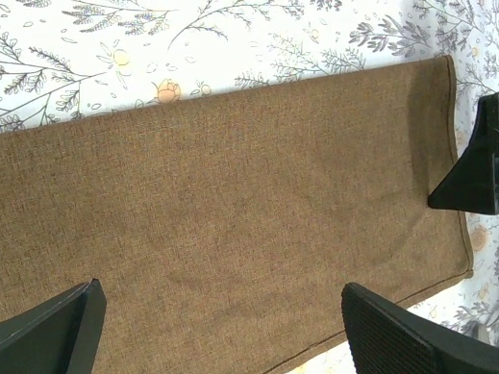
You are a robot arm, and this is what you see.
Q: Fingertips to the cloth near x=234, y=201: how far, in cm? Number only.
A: 17.7
